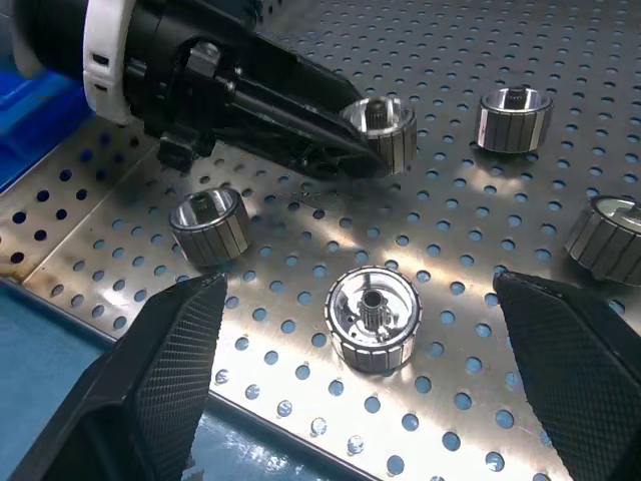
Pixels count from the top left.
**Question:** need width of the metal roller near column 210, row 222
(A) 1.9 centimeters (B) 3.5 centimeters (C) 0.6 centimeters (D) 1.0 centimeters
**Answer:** (B)

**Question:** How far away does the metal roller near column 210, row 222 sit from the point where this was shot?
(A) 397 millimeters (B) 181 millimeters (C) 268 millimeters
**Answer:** (B)

